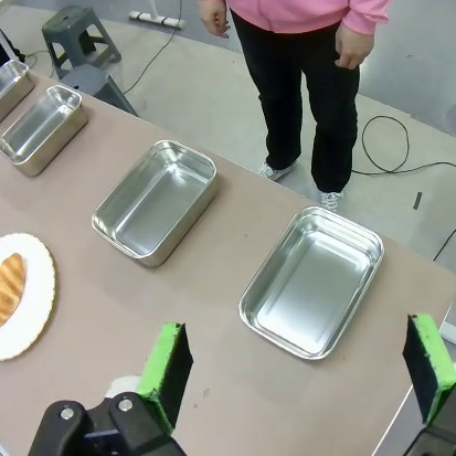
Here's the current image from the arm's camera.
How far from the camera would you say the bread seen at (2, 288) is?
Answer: 52.2 centimetres
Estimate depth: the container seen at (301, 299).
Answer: 53.4 centimetres
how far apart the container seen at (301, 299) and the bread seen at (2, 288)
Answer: 46.9 centimetres
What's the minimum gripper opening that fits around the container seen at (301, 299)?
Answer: 13.3 centimetres
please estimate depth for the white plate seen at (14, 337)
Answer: 51.2 centimetres
